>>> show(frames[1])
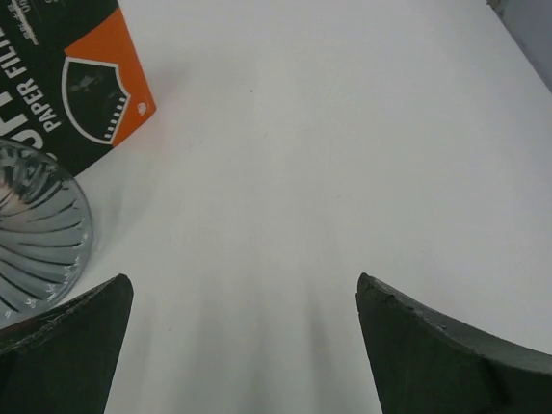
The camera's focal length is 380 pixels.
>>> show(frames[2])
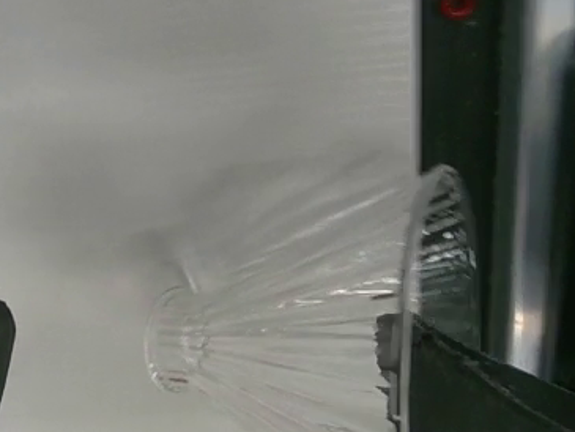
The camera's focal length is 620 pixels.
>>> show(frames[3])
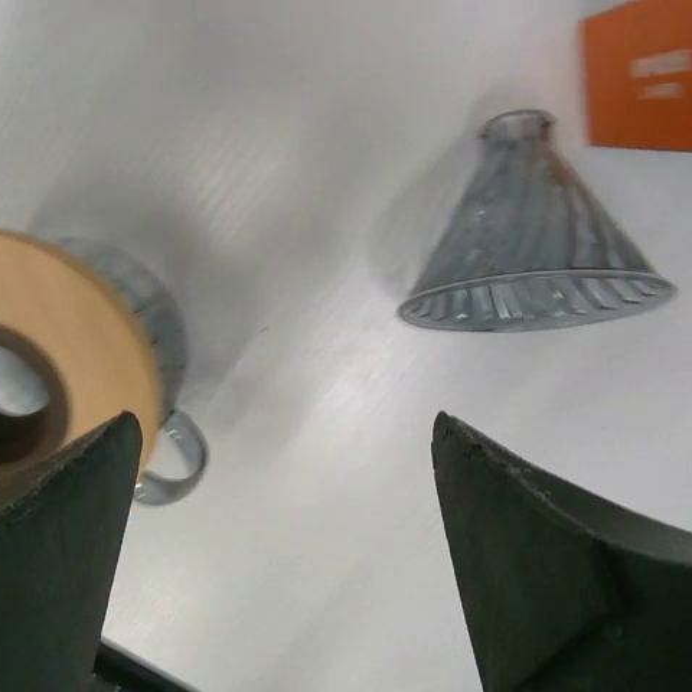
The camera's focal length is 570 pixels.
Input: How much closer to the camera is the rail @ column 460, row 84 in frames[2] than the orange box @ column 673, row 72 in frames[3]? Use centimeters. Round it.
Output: 3
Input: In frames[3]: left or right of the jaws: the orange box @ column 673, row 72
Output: right
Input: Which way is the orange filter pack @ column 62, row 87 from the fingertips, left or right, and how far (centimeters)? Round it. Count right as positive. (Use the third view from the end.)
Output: -12
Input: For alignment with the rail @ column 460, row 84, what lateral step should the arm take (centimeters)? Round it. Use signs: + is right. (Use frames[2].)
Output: 7
